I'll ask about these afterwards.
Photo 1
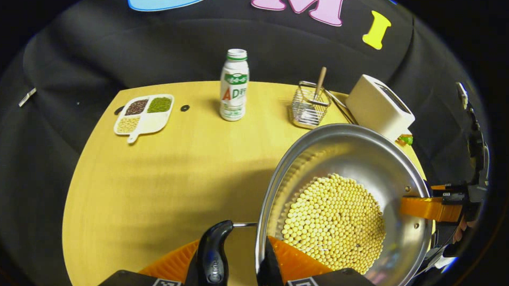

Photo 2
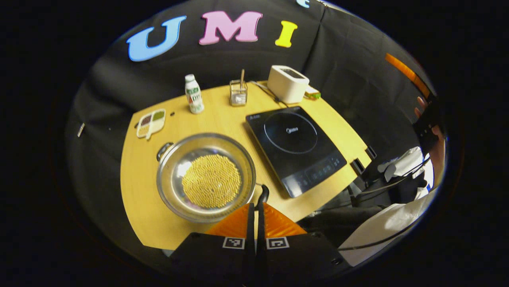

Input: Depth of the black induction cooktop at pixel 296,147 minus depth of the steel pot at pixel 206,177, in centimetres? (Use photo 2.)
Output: Estimated 4.9 cm.
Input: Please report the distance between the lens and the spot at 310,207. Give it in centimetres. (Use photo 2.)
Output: Roughly 30.1 cm.
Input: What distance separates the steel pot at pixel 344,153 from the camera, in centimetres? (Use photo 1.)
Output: Roughly 21.3 cm.
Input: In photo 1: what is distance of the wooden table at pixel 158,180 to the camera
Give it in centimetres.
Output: I'd say 28.8 cm.
